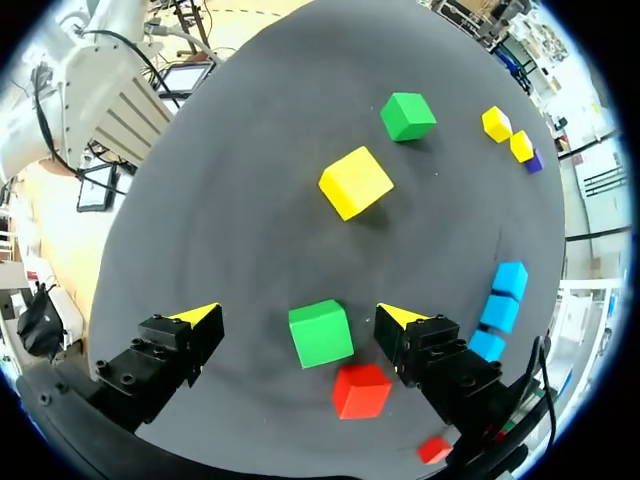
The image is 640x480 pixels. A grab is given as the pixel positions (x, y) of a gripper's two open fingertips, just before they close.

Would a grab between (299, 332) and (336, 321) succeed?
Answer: No

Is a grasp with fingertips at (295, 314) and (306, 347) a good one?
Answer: No

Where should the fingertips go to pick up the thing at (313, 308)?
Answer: [[277, 337], [357, 314]]

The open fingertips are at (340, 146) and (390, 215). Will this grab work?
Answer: Yes

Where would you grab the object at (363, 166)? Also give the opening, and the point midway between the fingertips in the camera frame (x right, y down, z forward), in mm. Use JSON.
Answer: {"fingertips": [[319, 143], [379, 242]], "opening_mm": 76, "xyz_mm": [27, -27, 130]}

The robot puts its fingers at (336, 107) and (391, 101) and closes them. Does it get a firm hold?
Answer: No

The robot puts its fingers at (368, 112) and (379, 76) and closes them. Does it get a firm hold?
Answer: No

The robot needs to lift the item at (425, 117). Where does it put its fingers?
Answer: [[390, 94], [417, 155]]

